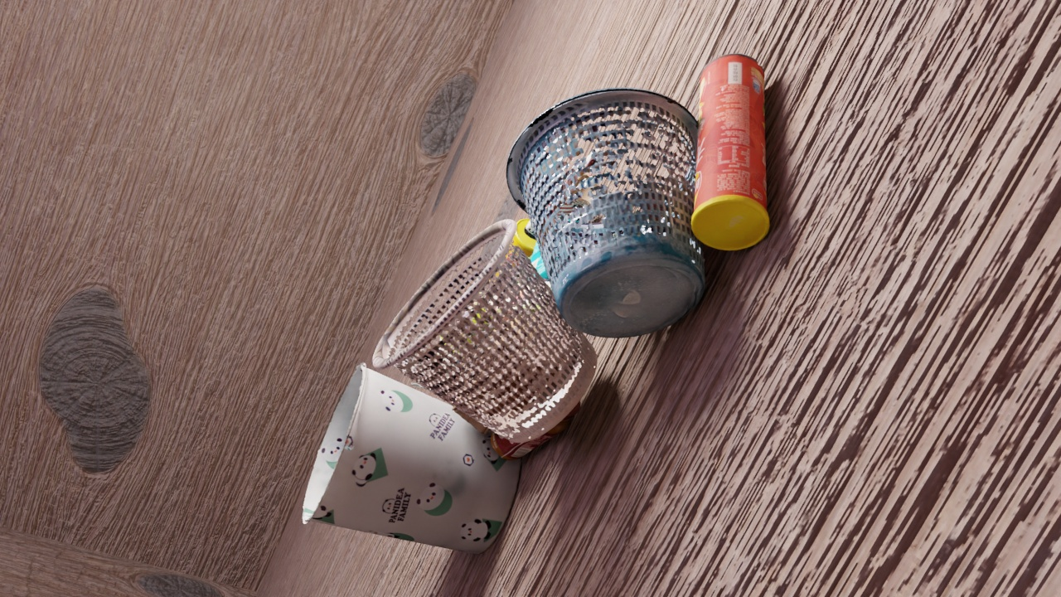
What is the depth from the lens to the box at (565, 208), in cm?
121.6
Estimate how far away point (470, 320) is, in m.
1.32
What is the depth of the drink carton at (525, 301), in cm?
118.2
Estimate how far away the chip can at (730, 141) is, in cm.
77.0
